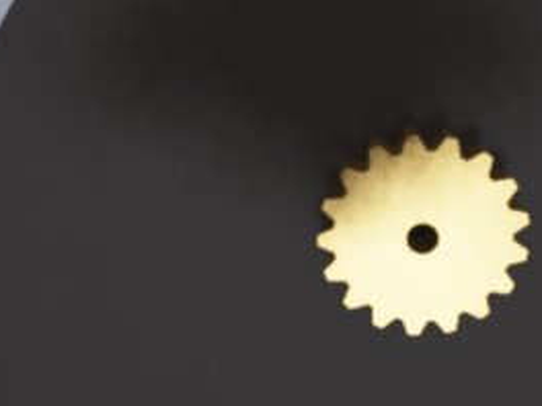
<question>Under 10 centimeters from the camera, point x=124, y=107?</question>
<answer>no</answer>
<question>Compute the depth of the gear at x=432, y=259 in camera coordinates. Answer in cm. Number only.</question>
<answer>16.8</answer>
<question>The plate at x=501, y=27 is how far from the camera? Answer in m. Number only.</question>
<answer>0.163</answer>
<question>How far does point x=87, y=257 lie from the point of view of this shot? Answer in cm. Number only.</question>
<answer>19.0</answer>
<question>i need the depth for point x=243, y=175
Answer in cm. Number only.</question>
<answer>18.4</answer>
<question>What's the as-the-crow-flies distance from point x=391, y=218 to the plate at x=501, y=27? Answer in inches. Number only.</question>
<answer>2.2</answer>
